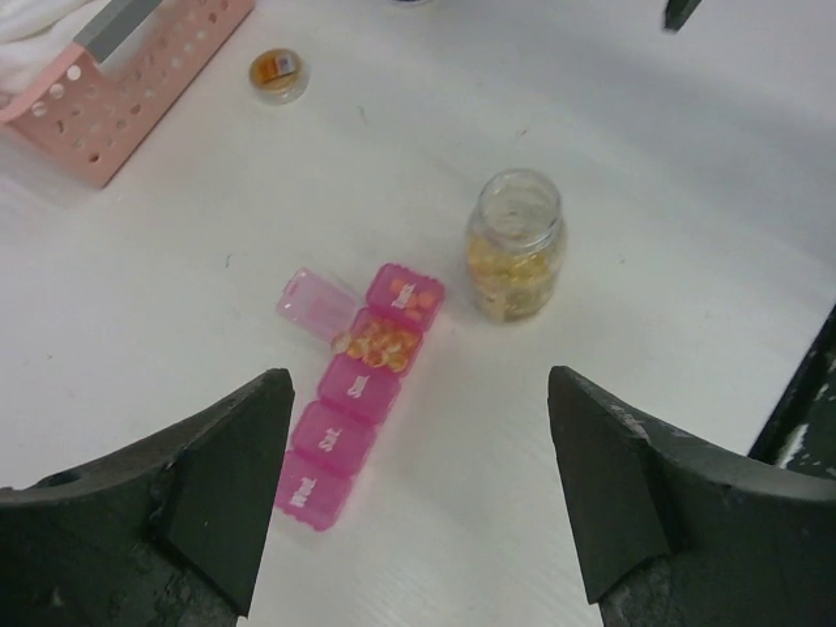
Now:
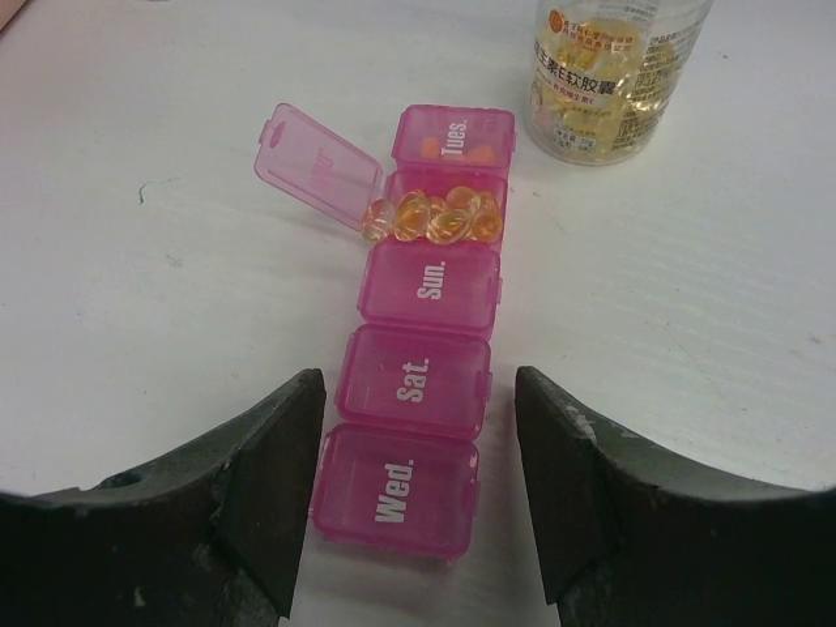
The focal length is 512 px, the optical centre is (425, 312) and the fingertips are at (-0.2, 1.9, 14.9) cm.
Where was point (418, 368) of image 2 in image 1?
[334, 433]
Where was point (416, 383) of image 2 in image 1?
[330, 440]
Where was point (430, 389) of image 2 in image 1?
[336, 446]
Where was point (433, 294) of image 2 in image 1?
[355, 394]
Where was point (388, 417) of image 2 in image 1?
[311, 454]
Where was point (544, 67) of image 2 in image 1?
[468, 264]
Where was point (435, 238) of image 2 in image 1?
[367, 362]
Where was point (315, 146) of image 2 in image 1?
[316, 294]
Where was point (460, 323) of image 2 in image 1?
[365, 415]
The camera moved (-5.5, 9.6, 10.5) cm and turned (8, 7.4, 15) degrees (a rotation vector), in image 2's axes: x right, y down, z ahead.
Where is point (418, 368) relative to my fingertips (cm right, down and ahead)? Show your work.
In image 1: (334, 433)
Lens distortion: small
With the camera's turn undone = (334, 433) rotated by (-8, -7.4, -15) degrees = (306, 546)
Disparity in y = 546 - 368 = 178 px
Pixels from centre = 546 - 312 = 234 px
Depth = (focal length × move down - pixels from centre × move ahead) / disparity = (512 × 9.6 - 234 × 10.5) / 178 = (4915.2 - 2457) / 178 = 2458.2 / 178 = 13.8 cm
Right of the camera = (x - centre x) × depth / focal length = (418 - 425) × 13.8 / 512 = -0.2 cm
Down from the camera = (y - centre y) × depth / focal length = (368 - 312) × 13.8 / 512 = 1.5 cm
From the fingertips = (right, down, depth) - fingertips = (-0.2, 1.5, 13.8) - (-0.2, 1.9, 14.9) = (0.0, -0.4, -1.1) cm
Would closing now pinch that exact spot? maybe
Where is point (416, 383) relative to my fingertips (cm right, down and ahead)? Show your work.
In image 1: (330, 440)
Lens distortion: small
With the camera's turn undone = (330, 440) rotated by (-8, -7.4, -15) degrees = (303, 555)
Disparity in y = 555 - 383 = 172 px
Pixels from centre = 555 - 312 = 243 px
Depth = (focal length × move down - pixels from centre × move ahead) / disparity = (512 × 9.6 - 243 × 10.5) / 172 = (4915.2 - 2551.5) / 172 = 2363.7 / 172 = 13.7 cm
Right of the camera = (x - centre x) × depth / focal length = (416 - 425) × 13.7 / 512 = -0.2 cm
Down from the camera = (y - centre y) × depth / focal length = (383 - 312) × 13.7 / 512 = 1.9 cm
From the fingertips = (right, down, depth) - fingertips = (-0.2, 1.9, 13.7) - (-0.2, 1.9, 14.9) = (0.0, 0.0, -1.2) cm
Would closing now pinch that exact spot? yes
